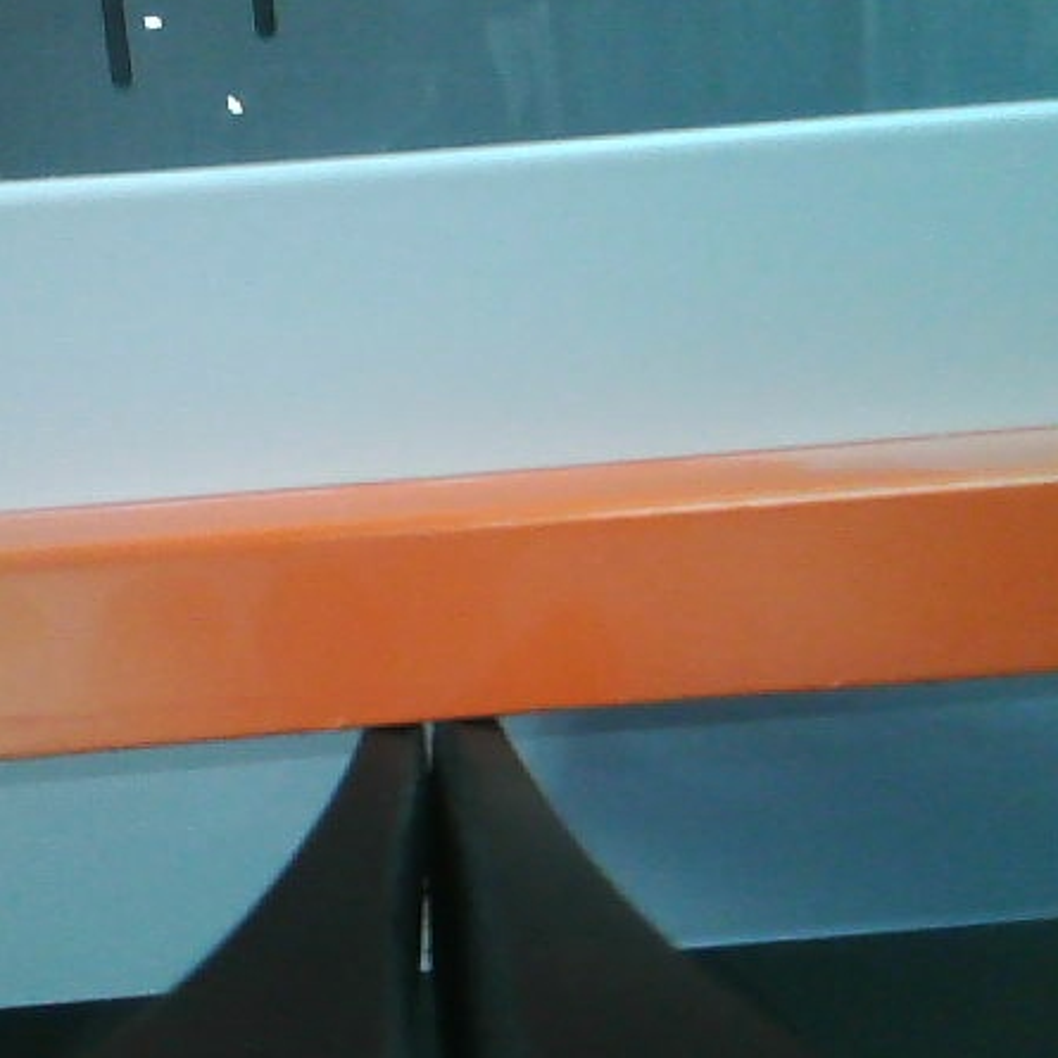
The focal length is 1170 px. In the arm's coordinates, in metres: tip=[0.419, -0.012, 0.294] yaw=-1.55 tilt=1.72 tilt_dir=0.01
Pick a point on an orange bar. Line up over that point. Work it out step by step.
Orange bar: pixel (455, 597)
Spot straight below the gripper: (429, 786)
Error right in the image ≈ 0.005 m
Error up in the image ≈ -0.011 m, ignoring height (the point only appears above the landing spot because of the viewpoint)
Image right, in the arm's axes = (cos(yaw), sin(yaw)) = (cos(-1.55), sin(-1.55)) = (0.021, -1.000)
Image up, in the arm's axes = (-sin(yaw), cos(yaw)) = (1.000, 0.021)
Move = error right × image right + error up × image up = 0.005 × (0.021, -1.000) + (-0.011) × (1.000, 0.021) = (-0.011, -0.005) m
New position = tip + move = (0.419, -0.012) + (-0.011, -0.005) = (0.408, -0.017) m
Distance to move = √((-0.011)² + (-0.005)²) = 0.012 m
Already lined up (within 0.02 m)? 0.012 < 0.02, so yes
